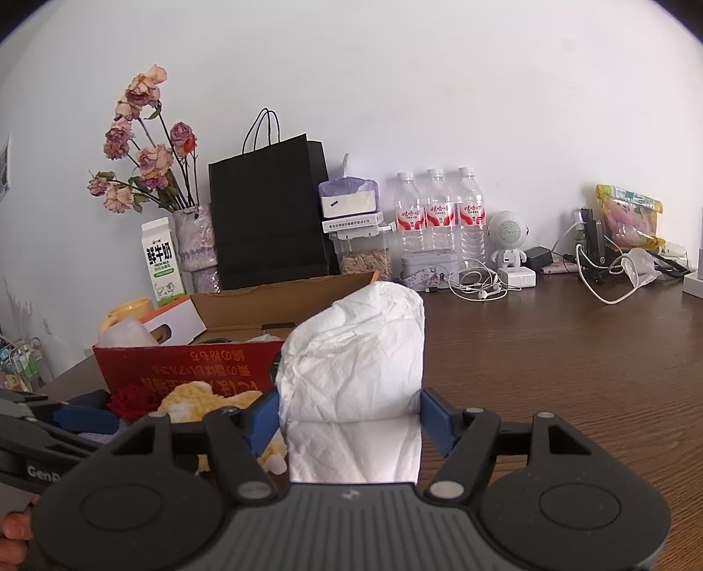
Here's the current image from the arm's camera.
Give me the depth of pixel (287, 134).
Approximately 65.7 centimetres.

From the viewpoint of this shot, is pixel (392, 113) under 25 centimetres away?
No.

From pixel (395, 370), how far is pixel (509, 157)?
Approximately 65.8 centimetres.

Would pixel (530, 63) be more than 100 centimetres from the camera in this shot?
No.

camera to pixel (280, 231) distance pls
Approximately 62.5 centimetres.

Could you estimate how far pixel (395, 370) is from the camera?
Approximately 13.7 centimetres.

